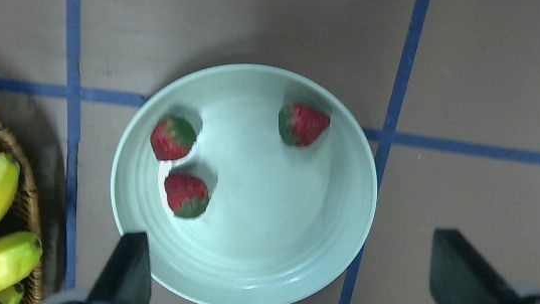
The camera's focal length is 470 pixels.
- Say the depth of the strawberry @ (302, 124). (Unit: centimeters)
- 32.8 centimeters.
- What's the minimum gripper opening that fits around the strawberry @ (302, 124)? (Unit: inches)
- 1.4 inches.
